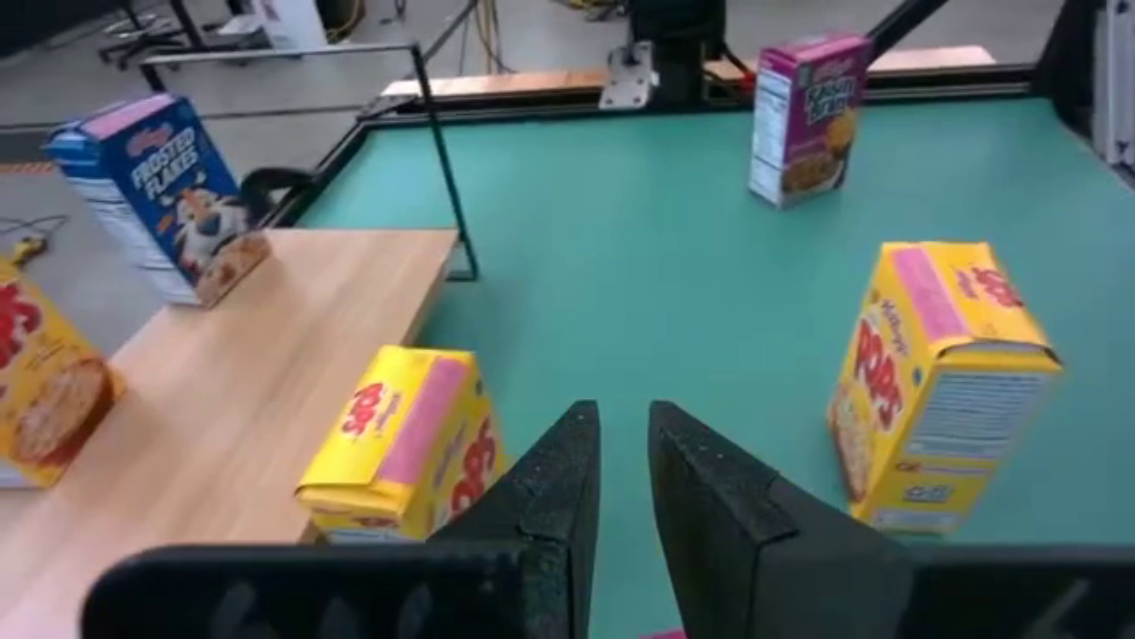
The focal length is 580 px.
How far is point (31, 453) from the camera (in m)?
0.287
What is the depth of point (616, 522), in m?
0.299
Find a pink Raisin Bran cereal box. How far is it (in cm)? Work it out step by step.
Pixel: (813, 70)
Edge pixels: (802, 198), (816, 37)
Span in the image = √((816 - 802)² + (198 - 37)²) = 162 px
Real span ≈ 12.1 cm
Distance from the camera = focal length · real span / span in the image = 580 · 12.1 / 162 = 43.3 cm
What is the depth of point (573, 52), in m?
3.199
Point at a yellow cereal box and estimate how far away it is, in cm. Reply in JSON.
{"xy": [951, 364], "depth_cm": 19.9}
